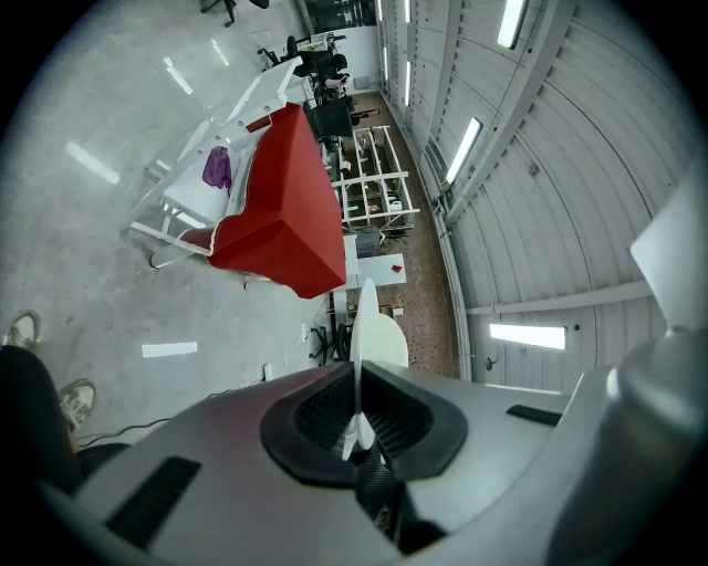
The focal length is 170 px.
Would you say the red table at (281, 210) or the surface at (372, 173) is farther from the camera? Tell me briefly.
The surface at (372, 173) is deeper.
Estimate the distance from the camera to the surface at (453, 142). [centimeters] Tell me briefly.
225 cm.
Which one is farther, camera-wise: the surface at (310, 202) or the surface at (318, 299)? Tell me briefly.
The surface at (318, 299), I'd say.
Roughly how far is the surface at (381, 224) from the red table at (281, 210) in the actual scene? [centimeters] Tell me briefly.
Somewhere around 338 cm.
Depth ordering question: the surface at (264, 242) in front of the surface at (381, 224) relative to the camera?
Yes
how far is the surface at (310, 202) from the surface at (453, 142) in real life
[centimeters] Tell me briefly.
353 cm
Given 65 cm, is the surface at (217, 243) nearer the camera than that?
Yes
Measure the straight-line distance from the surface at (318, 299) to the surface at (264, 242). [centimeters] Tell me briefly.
About 230 cm, straight-line.
